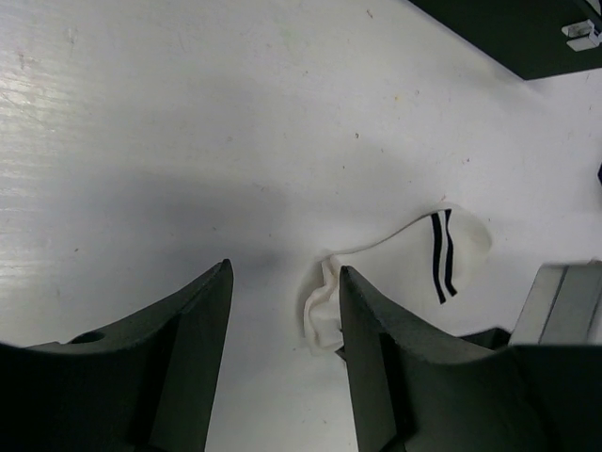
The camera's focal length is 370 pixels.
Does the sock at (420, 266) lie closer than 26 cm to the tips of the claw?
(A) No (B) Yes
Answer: B
